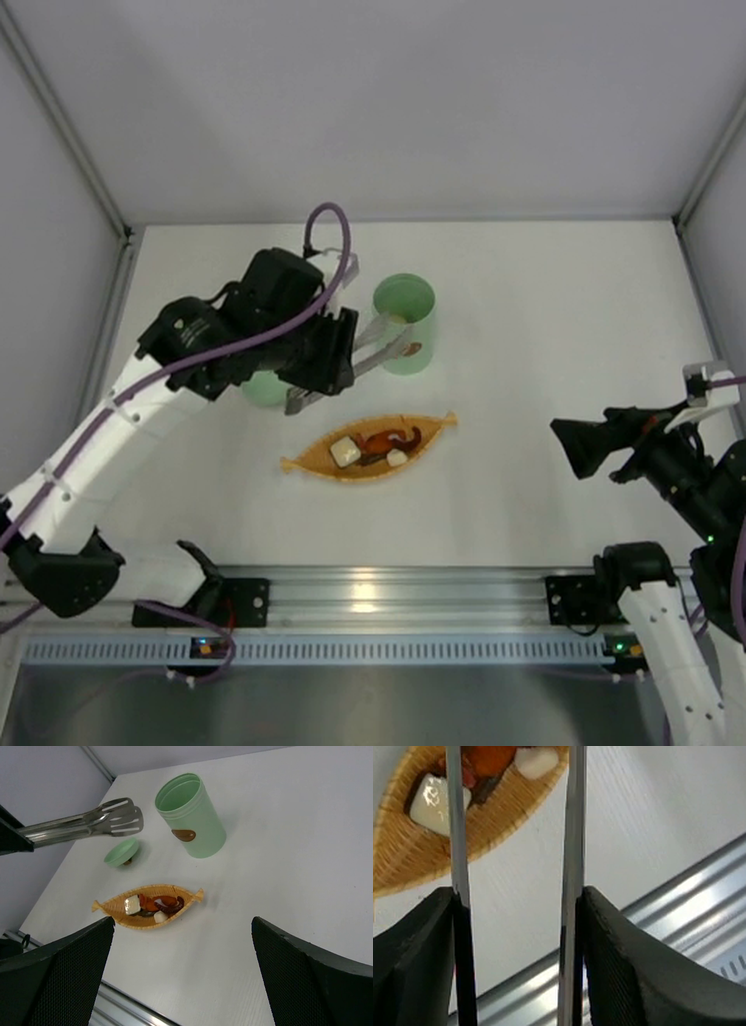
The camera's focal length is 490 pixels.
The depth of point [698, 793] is 46.4 centimetres.
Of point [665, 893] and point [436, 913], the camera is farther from point [665, 893].
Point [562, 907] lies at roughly 44.2 centimetres from the camera.
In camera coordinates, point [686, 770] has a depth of 45.4 centimetres.
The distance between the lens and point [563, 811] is 43.3 centimetres.
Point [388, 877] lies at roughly 37.0 centimetres from the camera.
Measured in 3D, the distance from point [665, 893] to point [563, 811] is 13.1 centimetres.
